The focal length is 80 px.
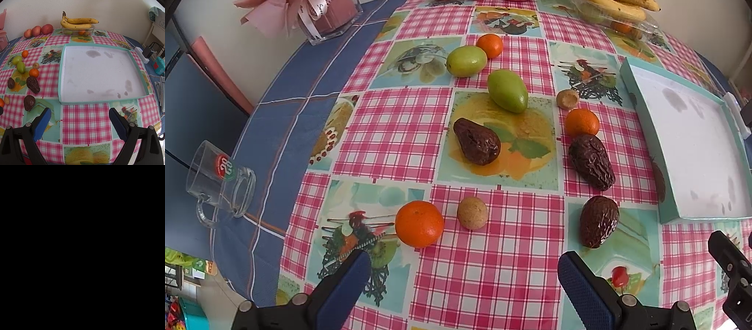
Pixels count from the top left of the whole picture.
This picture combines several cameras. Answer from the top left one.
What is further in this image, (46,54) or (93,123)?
(46,54)

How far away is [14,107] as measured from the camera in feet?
0.538

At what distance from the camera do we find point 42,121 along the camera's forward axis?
72 millimetres

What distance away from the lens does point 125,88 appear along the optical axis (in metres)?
0.227

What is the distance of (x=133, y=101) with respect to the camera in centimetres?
20.9

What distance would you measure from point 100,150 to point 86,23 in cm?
54.5

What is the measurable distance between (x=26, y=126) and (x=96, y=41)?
1.349 ft

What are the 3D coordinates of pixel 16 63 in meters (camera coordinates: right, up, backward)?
(-0.280, 0.086, -0.237)

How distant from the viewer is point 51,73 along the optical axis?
23.9 centimetres

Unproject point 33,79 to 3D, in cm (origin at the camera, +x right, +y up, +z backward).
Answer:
(-13.9, 1.1, -19.2)

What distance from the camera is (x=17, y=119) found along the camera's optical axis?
0.483ft

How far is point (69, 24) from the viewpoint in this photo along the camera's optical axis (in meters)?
0.317

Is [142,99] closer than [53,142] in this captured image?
No

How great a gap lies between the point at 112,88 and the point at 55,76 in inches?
7.07

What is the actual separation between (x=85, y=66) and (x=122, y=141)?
25.5 centimetres

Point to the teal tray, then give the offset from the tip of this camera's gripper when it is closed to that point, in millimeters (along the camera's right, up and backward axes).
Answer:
(137, 70), offset (227, 94, -129)

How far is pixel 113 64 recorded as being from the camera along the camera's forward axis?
274 mm
